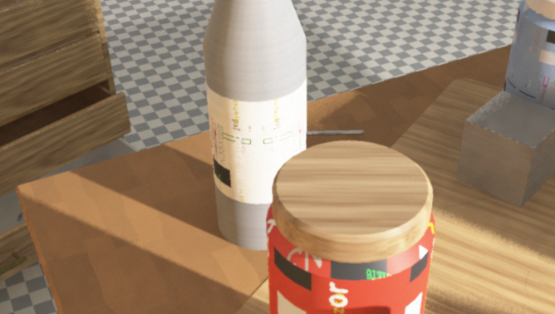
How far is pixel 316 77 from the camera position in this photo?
95.20 inches

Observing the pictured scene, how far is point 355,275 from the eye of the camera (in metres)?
0.30

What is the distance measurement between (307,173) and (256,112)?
11.7cm

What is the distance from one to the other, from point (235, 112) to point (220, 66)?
29 mm

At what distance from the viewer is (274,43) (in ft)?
1.37

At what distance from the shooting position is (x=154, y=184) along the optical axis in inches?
22.00

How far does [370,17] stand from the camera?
2.75 m

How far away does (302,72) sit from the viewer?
443mm

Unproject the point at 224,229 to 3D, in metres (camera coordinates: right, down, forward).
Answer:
(-0.035, 0.048, 0.506)

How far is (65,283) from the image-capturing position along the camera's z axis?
18.89 inches

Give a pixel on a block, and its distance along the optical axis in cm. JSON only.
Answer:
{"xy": [511, 147], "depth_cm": 51.0}

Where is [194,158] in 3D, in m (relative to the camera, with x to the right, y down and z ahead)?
(-0.063, 0.001, 0.584)

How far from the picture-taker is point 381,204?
309 mm
